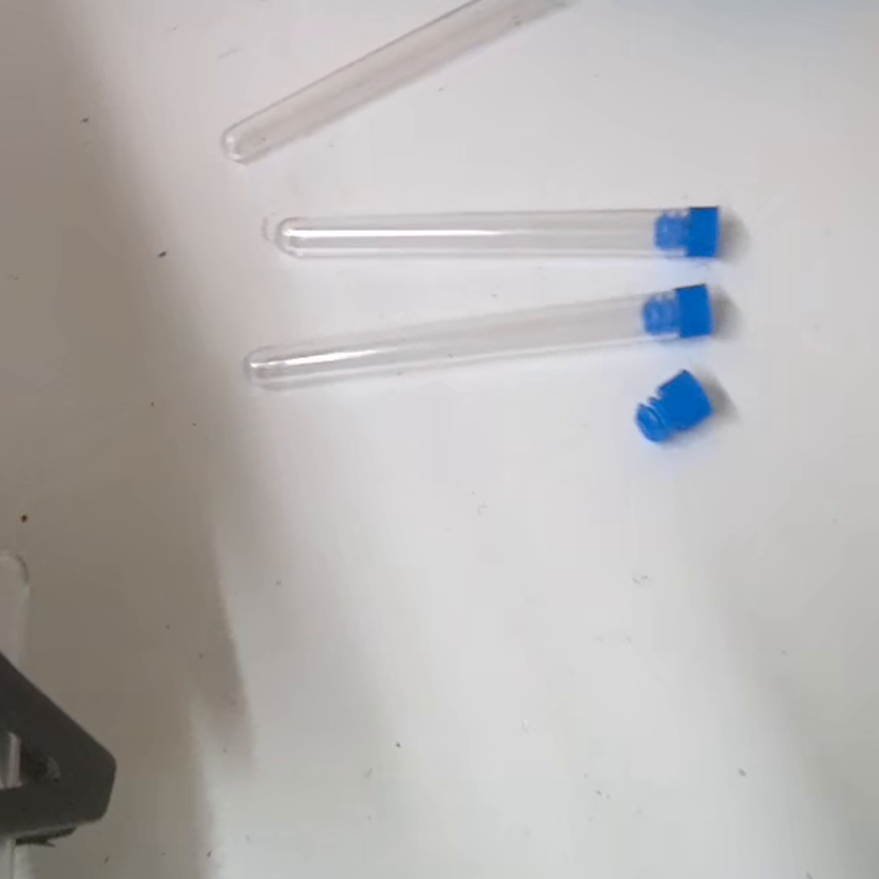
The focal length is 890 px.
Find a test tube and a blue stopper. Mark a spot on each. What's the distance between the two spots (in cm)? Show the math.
Test tube: pixel (672, 313), depth ≈ 29.6 cm
Blue stopper: pixel (682, 407), depth ≈ 28.3 cm
Gap in the image plane ≈ 3.0 cm
Depth gap = 29.6 - 28.3 = 1.3 cm
Distance = sqrt(gap in the image plane^2 + depth gap^2) = sqrt(3.0^2 + 1.3^2) = 3.3 cm
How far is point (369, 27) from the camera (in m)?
0.385
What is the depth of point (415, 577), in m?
0.285
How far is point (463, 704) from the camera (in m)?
0.267
